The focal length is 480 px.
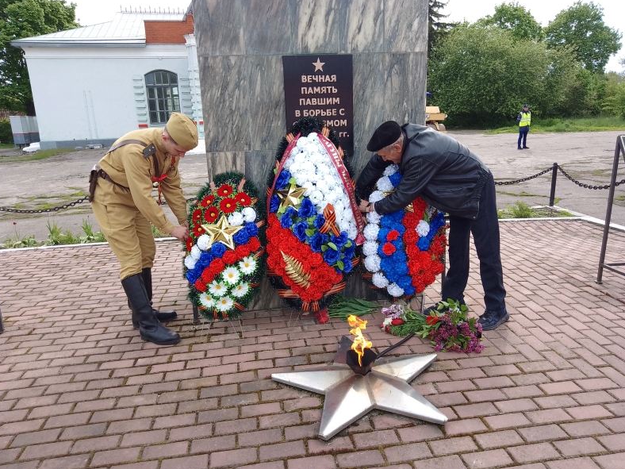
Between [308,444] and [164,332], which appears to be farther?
[164,332]

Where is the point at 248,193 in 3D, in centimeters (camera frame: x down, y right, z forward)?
(-36, -56, 417)

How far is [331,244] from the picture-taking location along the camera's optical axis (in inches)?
156

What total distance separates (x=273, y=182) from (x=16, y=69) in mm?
31673

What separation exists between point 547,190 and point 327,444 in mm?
9503

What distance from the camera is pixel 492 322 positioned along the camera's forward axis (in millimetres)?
4008

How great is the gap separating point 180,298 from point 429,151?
2.82 meters

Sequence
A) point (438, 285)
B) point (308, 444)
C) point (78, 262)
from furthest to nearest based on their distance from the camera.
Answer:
point (78, 262)
point (438, 285)
point (308, 444)

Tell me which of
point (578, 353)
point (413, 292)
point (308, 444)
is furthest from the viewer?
point (413, 292)

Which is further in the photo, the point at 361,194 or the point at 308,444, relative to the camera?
the point at 361,194

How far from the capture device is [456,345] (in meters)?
3.62

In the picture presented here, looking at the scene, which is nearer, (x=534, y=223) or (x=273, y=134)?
(x=273, y=134)

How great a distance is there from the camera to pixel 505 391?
3.09 m

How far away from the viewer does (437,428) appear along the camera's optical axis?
2.75 metres

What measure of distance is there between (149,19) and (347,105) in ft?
80.3

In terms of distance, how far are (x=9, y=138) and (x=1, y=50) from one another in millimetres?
5768

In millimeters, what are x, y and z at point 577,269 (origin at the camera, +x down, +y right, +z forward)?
(391, 2972, 5350)

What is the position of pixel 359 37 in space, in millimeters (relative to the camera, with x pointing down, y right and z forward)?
(-1730, 415, 4194)

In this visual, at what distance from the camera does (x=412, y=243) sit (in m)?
4.10

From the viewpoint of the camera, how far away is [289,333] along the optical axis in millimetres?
4010

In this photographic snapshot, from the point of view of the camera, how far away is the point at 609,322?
13.3 feet

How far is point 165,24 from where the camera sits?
22391mm

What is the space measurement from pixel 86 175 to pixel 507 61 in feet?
92.2
